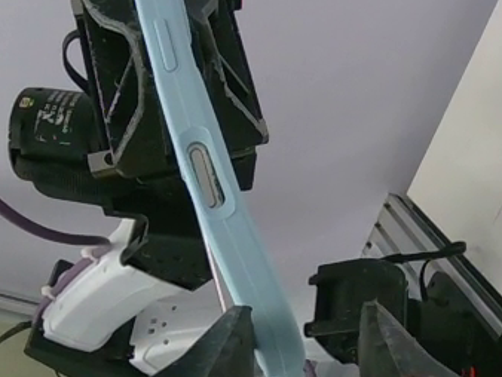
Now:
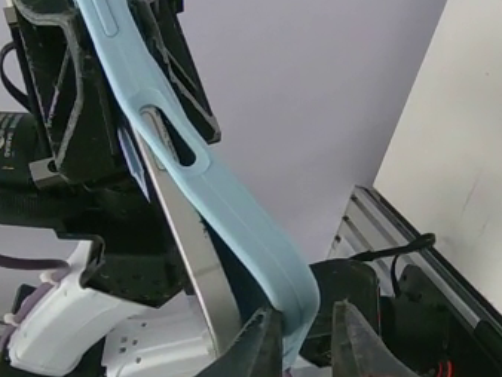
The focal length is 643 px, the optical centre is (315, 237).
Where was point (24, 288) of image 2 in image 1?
[62, 264]
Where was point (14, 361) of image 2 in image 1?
[47, 332]
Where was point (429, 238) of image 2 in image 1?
[460, 246]
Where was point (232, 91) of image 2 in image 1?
[274, 93]
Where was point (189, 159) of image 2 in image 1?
moved
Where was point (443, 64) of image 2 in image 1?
[483, 77]
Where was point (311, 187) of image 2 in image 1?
[345, 192]
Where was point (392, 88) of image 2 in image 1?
[432, 98]
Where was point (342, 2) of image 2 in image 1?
[387, 11]
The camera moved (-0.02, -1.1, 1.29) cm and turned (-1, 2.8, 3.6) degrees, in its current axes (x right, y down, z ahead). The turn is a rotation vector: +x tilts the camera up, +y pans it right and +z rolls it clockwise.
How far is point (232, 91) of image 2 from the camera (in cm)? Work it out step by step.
In image 1: (274, 93)
Lens distortion: small
Corrected for the turn = (274, 93) rotated by (1, -2.8, -3.6) degrees = (233, 84)
Shift in y = 84 - 91 = -7 px, too small to triangulate
Estimated depth: about 74.4 cm
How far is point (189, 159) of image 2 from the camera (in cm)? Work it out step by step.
In image 1: it moved, so can't triangulate
Estimated depth: about 15.1 cm
